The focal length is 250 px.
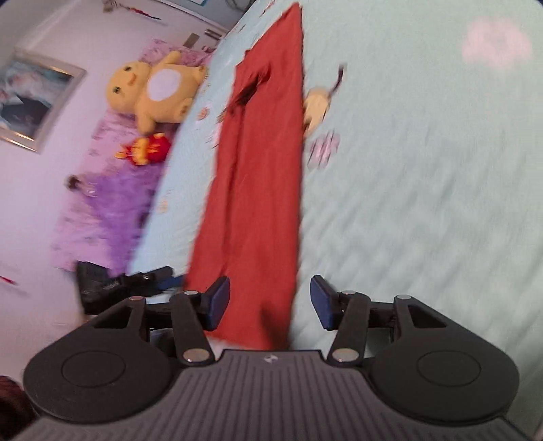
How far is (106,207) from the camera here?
3.646 ft

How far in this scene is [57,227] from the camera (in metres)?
1.031

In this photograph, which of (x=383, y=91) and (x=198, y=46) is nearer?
(x=383, y=91)

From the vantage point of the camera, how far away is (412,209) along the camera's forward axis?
4.55 inches

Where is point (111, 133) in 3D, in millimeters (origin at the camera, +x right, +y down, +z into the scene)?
(-974, -539, 1241)

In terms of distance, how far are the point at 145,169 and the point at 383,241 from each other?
4.340ft

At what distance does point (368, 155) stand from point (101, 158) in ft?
5.018

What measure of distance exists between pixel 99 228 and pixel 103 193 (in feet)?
0.635

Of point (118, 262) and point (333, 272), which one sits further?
point (118, 262)

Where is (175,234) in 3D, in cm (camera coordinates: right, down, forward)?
(-21.6, 2.7, 53.7)

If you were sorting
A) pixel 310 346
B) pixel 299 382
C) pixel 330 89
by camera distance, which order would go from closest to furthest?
pixel 299 382
pixel 310 346
pixel 330 89

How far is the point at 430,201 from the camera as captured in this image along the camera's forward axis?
106 mm

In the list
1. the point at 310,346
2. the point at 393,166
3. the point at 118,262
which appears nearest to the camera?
the point at 393,166

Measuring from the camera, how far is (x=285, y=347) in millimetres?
167

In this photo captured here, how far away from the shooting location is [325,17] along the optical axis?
0.255 metres

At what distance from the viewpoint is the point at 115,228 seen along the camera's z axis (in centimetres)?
107.6

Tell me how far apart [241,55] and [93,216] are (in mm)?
1130

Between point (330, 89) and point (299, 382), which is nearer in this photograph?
point (299, 382)

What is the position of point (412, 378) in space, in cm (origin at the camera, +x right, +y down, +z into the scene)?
(3.3, 3.7, 4.4)

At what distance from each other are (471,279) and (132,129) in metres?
1.652

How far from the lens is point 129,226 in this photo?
3.351ft

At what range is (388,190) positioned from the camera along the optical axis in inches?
5.16

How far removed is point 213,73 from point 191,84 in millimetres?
280
